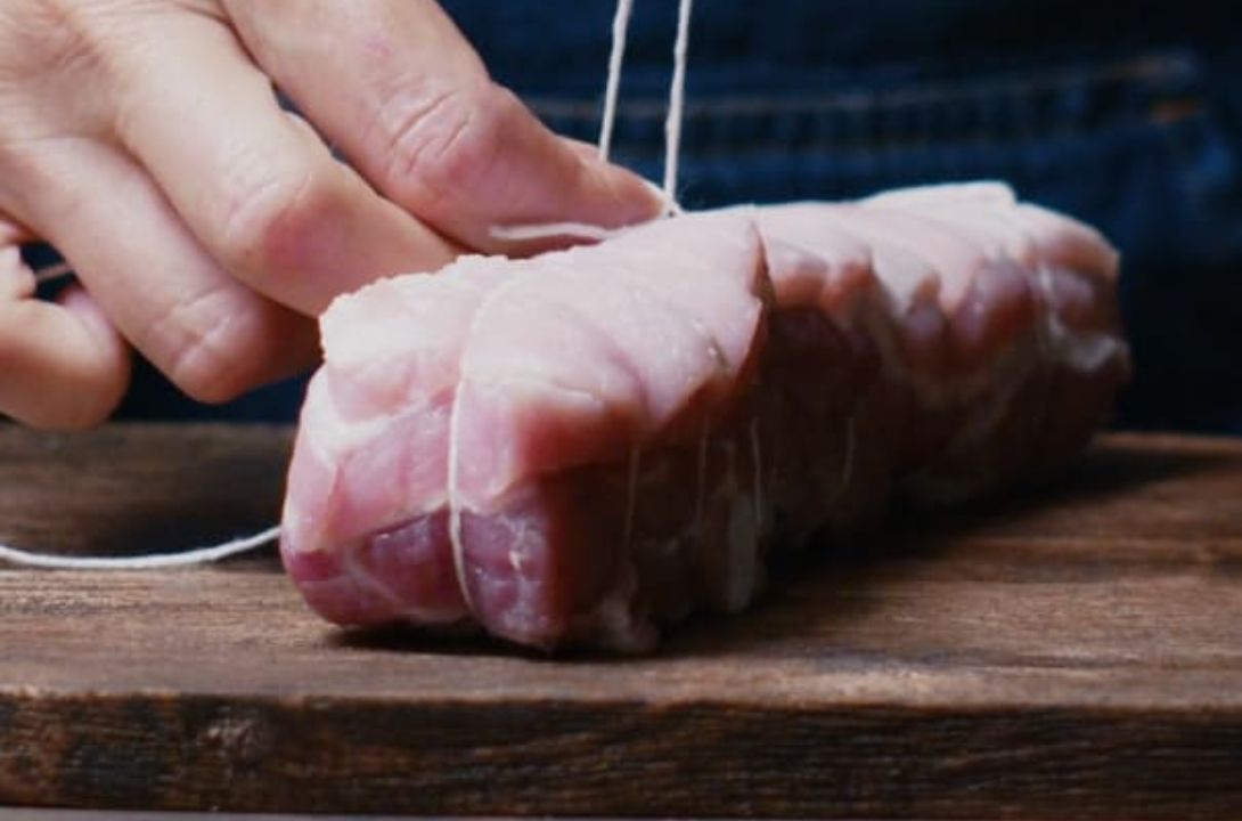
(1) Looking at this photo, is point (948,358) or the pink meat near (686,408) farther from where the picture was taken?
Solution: Point (948,358) is the more distant one.
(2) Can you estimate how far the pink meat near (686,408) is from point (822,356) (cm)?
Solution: Roughly 8.8 cm.
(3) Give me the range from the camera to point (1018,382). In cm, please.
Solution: 80.9 cm or so.
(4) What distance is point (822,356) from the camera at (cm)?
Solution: Depth: 71.6 cm.
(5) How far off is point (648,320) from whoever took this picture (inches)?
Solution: It's roughly 24.9 in from the lens.
